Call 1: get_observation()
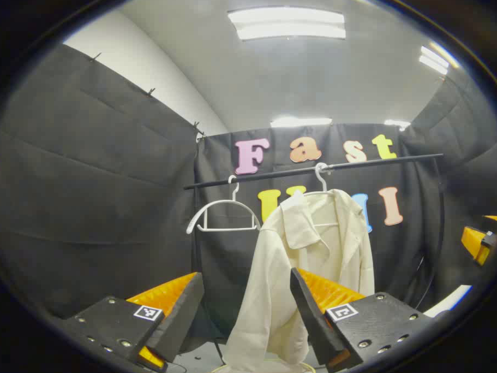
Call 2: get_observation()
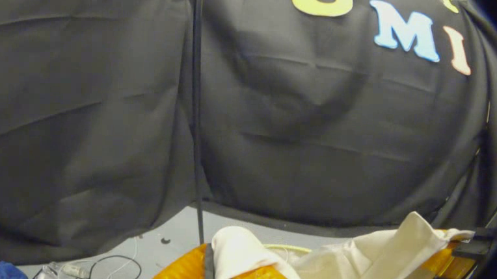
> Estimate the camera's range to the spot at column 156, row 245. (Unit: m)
0.94
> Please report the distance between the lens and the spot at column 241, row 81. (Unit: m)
0.87
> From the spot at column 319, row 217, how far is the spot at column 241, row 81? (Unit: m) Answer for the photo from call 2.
0.85
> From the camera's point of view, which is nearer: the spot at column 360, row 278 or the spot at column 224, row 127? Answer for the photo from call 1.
spot at column 360, row 278
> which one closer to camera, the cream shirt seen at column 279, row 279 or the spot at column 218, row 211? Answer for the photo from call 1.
cream shirt seen at column 279, row 279
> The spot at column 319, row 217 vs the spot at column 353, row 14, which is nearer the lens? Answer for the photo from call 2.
spot at column 353, row 14
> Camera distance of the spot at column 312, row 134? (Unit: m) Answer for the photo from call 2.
0.85
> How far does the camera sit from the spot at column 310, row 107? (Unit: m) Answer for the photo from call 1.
2.83
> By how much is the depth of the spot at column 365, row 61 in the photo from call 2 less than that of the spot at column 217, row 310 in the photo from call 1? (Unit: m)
0.33
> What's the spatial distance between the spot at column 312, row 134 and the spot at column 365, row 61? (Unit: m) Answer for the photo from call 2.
0.43
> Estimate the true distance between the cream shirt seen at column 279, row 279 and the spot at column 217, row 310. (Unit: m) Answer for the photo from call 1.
1.17
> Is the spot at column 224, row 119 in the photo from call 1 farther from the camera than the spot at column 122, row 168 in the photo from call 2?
Yes
